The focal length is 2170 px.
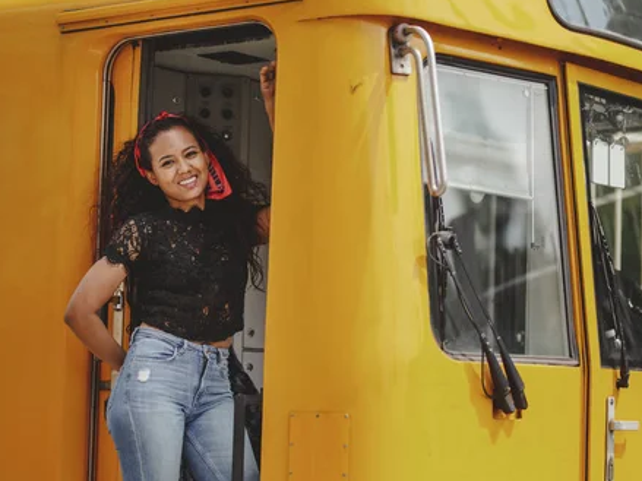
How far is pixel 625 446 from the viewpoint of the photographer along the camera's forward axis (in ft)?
24.1

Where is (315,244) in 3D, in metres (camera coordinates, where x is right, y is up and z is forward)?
(-0.02, -0.01, 6.64)

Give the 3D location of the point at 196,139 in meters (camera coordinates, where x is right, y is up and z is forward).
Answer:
(-0.42, 0.34, 7.27)

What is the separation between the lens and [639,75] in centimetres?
787

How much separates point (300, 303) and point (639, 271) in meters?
2.27

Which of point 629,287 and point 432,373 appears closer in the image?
point 432,373

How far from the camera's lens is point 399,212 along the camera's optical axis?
21.9 ft

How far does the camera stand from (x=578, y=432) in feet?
23.4

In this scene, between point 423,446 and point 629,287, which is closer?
point 423,446

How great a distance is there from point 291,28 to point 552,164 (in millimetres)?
1080

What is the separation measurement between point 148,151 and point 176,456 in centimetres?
103

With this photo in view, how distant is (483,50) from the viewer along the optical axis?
23.2 feet

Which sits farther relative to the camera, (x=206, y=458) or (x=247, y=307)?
(x=247, y=307)

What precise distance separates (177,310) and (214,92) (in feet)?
6.10

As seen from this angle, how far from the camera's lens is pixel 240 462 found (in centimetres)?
680

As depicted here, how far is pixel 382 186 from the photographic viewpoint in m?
6.65

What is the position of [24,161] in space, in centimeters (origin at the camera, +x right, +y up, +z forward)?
(-105, 28, 771)

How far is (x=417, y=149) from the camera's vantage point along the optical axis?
6781 mm

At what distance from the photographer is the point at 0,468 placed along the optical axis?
762cm

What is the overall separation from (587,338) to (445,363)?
0.74 m

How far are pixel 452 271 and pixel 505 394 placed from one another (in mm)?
417
